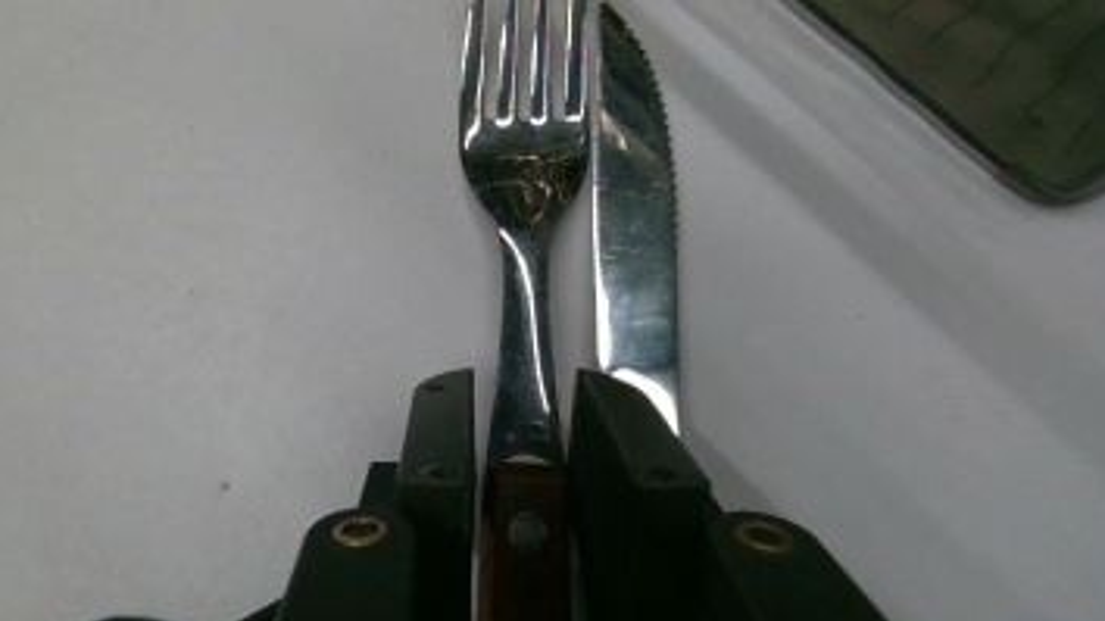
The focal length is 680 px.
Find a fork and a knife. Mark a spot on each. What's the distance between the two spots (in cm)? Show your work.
Fork: pixel (525, 173), depth ≈ 12.4 cm
Knife: pixel (635, 266), depth ≈ 12.0 cm
Gap across the image ≈ 2.6 cm
Depth gap = 12.4 − 12.0 = 0.4 cm
Total distance = √(gap across the image² + depth gap²) = √(2.6² + 0.4²) = 2.6 cm
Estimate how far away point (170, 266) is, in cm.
12.1
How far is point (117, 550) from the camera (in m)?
0.110
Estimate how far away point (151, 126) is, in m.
0.128
